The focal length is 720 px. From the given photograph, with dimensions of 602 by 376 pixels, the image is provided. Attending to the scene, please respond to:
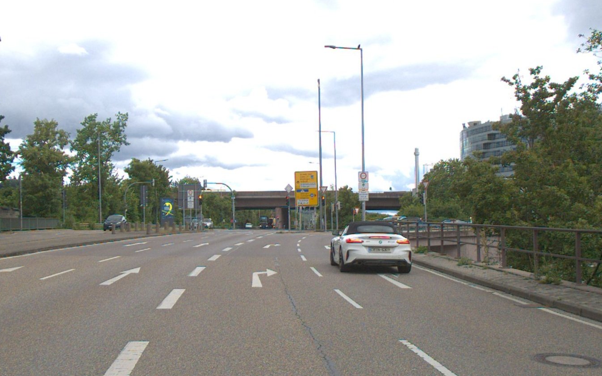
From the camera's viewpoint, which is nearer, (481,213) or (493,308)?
(493,308)

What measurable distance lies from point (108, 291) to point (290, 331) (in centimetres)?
566

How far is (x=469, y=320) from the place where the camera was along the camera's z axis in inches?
418

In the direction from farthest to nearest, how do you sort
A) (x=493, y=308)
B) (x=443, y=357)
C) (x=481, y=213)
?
(x=481, y=213)
(x=493, y=308)
(x=443, y=357)

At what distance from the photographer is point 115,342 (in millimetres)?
8369

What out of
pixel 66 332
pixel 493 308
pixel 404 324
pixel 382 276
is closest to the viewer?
pixel 66 332

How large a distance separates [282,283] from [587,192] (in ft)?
34.7

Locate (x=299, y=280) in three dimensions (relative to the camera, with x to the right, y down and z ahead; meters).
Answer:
(-0.03, 2.04, 16.71)

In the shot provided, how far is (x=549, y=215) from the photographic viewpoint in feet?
80.9

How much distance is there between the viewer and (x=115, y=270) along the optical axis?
62.3 ft

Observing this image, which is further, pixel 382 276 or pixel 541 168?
pixel 541 168

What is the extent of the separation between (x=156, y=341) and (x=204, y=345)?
61 cm

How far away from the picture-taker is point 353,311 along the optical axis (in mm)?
11368

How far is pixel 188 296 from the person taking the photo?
13.3 metres

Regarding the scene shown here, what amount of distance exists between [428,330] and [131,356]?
4.04 meters

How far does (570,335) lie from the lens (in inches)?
367

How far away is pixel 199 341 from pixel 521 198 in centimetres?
1676

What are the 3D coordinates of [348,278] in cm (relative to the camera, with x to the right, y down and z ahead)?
(112, 206, 1710)

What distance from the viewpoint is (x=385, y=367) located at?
7.23 metres

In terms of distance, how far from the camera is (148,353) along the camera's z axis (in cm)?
773

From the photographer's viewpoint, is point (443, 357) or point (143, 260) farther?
point (143, 260)

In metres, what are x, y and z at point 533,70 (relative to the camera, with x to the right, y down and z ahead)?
(7.10, -3.44, 22.43)

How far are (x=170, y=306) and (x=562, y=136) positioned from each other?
51.8 feet
